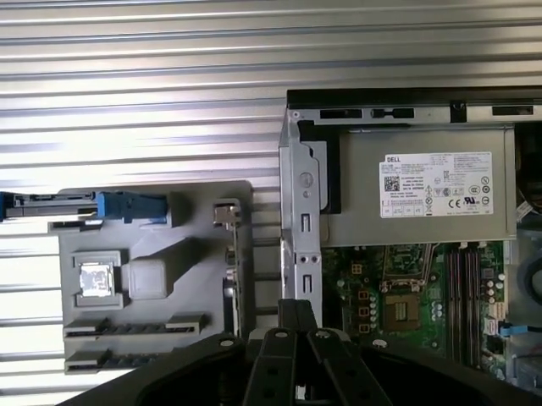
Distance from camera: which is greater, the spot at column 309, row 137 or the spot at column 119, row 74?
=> The spot at column 119, row 74.
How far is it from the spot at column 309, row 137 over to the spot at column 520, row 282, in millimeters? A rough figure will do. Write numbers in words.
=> Three hundred forty-two millimetres.
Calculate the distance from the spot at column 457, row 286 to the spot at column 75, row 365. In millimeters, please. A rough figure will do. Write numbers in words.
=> Four hundred twenty millimetres.
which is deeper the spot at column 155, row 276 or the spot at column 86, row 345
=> The spot at column 86, row 345.
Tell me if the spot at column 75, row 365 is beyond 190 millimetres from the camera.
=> Yes.
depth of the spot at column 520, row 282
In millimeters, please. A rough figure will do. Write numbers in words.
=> Three hundred eighty-three millimetres.
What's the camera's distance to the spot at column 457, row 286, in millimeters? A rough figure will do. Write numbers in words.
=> Three hundred sixty-four millimetres.
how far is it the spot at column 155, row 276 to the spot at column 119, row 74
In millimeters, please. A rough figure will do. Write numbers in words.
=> Two hundred sixty millimetres.
